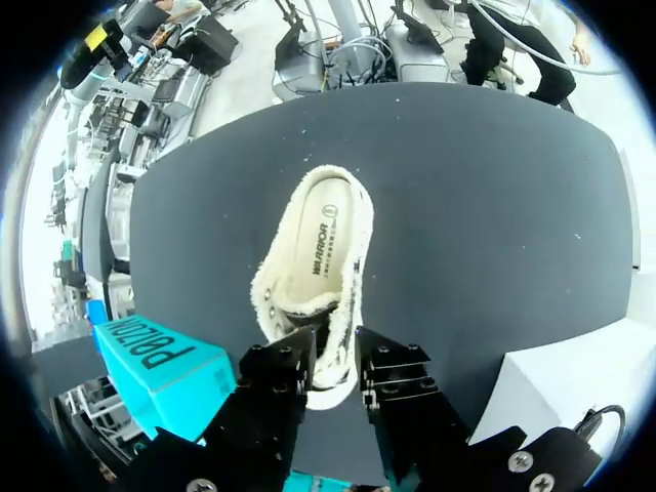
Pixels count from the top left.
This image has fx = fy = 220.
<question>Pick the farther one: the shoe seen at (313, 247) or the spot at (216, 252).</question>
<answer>the spot at (216, 252)</answer>
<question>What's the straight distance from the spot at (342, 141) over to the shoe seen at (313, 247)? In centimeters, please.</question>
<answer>13.3 cm</answer>
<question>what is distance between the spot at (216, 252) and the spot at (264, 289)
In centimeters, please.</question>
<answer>18.1 cm</answer>
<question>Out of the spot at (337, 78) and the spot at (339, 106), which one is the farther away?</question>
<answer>the spot at (337, 78)</answer>
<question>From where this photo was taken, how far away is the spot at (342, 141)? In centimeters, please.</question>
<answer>22.9 cm</answer>
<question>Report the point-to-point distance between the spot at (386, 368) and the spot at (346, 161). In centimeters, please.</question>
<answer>21.3 cm</answer>
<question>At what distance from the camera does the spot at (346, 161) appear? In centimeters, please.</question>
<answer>22.9 cm</answer>
